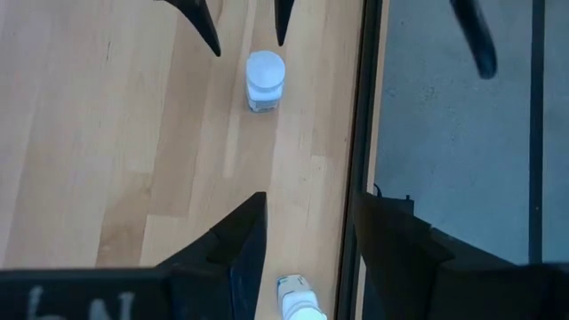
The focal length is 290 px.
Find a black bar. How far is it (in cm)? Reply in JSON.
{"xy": [536, 156], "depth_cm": 135.2}
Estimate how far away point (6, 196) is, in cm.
31.9
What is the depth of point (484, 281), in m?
0.05
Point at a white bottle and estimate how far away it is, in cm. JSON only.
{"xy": [265, 69], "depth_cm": 29.0}
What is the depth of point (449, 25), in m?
1.33
